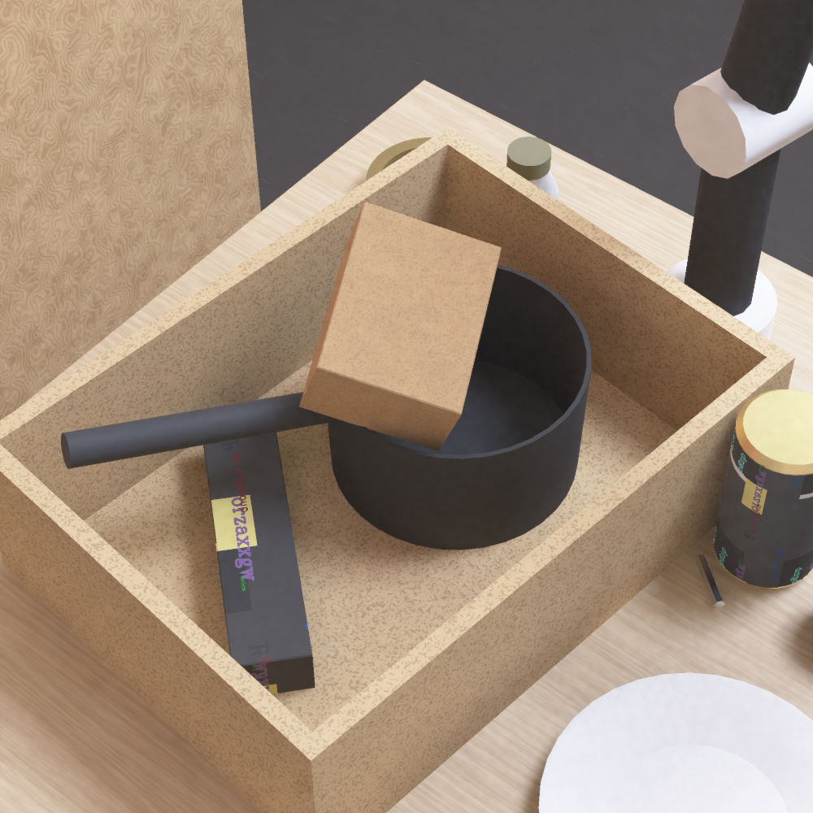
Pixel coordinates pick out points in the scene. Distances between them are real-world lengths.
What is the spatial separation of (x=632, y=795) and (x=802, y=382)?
35.1 centimetres

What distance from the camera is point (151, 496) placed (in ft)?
4.011

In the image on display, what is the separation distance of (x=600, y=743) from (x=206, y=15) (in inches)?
30.71

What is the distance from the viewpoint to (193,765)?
1.095 meters

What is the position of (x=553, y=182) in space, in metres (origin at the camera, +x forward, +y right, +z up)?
(1.283, 0.101, 0.154)

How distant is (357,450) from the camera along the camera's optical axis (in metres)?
1.157

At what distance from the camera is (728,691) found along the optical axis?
3.626ft

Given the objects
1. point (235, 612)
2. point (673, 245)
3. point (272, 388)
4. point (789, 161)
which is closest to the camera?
point (235, 612)

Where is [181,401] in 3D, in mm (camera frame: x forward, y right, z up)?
(1214, -146, 3)

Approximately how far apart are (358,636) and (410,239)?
24.6 cm

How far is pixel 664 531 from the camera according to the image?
1146 mm

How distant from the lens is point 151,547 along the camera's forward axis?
1.195 metres

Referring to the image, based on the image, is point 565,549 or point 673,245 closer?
point 565,549

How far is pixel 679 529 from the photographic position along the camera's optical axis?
3.814ft

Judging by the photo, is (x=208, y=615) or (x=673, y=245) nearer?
(x=208, y=615)

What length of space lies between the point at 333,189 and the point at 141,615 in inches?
19.05

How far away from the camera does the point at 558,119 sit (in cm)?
259.1
